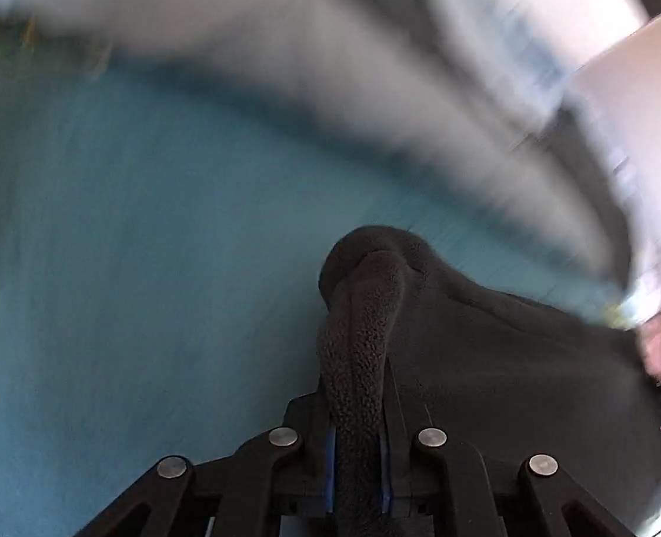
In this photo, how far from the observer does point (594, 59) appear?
108.4 centimetres

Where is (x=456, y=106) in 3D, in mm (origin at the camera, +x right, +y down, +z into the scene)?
(88, -115, 225)

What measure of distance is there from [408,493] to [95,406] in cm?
10.9

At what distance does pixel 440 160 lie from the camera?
0.793ft

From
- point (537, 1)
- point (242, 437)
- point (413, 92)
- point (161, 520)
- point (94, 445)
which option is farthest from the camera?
point (537, 1)

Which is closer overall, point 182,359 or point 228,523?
point 228,523

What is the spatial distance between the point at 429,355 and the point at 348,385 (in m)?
0.087

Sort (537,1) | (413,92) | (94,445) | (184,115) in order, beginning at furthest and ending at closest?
1. (537,1)
2. (413,92)
3. (184,115)
4. (94,445)

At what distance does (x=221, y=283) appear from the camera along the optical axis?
0.482 feet

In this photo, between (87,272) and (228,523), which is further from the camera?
(87,272)

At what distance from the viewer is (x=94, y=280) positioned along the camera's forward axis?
11.8 cm

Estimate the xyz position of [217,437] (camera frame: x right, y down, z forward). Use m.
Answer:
(-0.044, 0.065, 0.124)

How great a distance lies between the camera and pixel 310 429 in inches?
3.19

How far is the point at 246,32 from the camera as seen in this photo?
0.497ft

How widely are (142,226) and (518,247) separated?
293 mm

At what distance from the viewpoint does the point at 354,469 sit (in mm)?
84

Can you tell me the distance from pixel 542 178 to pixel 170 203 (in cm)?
30.2

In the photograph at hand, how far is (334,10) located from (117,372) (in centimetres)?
22.1

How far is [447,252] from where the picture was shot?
232 millimetres

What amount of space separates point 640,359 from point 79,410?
1.435ft

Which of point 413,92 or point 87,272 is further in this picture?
point 413,92

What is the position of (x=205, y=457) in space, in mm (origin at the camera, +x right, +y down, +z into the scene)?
(-48, 72, 118)

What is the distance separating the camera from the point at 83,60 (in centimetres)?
13.5
